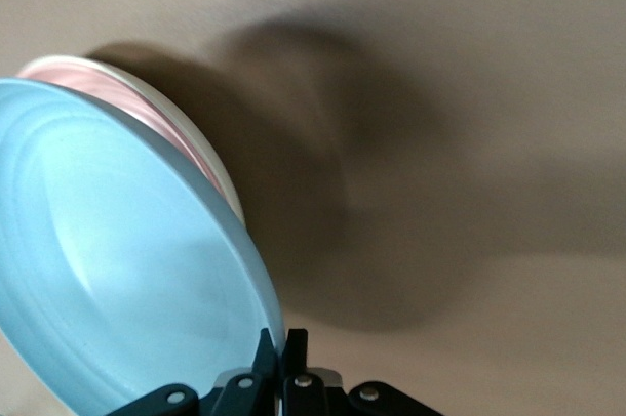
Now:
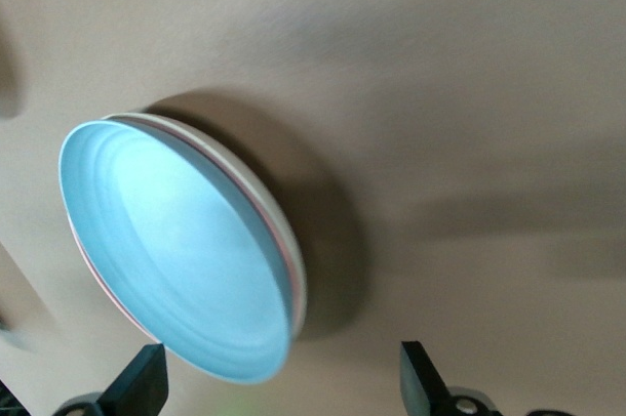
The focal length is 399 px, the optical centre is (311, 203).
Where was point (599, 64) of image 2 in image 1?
[519, 0]
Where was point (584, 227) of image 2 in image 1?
[509, 168]
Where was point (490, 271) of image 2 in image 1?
[425, 215]
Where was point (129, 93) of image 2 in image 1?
[68, 38]
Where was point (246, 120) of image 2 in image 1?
[188, 65]
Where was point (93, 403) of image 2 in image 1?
on the gripper
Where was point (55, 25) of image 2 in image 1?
out of view
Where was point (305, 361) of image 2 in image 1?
hidden
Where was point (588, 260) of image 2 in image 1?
[513, 201]
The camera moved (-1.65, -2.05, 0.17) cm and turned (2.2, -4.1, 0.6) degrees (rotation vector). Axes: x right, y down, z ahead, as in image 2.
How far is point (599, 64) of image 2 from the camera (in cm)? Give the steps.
In image 1: (519, 0)
Lens distortion: small
With the camera's turn undone = (519, 0) rotated by (-2.2, 4.1, -0.6) degrees = (550, 9)
Disparity in y = 9 − 64 = -55 px
Pixels from centre = 9 − 203 = -194 px
Depth = (focal length × move down − pixels from centre × move ahead) ÷ disparity = (399 × (-2.05) − (-194) × 0.17) ÷ (-55) = (-817.95 − (-32.98)) ÷ (-55) = -784.97 ÷ (-55) = 14.3 cm
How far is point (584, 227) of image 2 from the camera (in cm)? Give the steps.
In image 1: (509, 168)
Lens distortion: small
With the camera's turn undone = (509, 168) rotated by (-2.2, 4.1, -0.6) degrees = (545, 180)
Disparity in y = 180 − 227 = -47 px
Pixels from centre = 180 − 203 = -23 px
Depth = (focal length × move down − pixels from centre × move ahead) ÷ disparity = (399 × (-2.05) − (-23) × 0.17) ÷ (-47) = (-817.95 − (-3.91)) ÷ (-47) = -814.04 ÷ (-47) = 17.3 cm
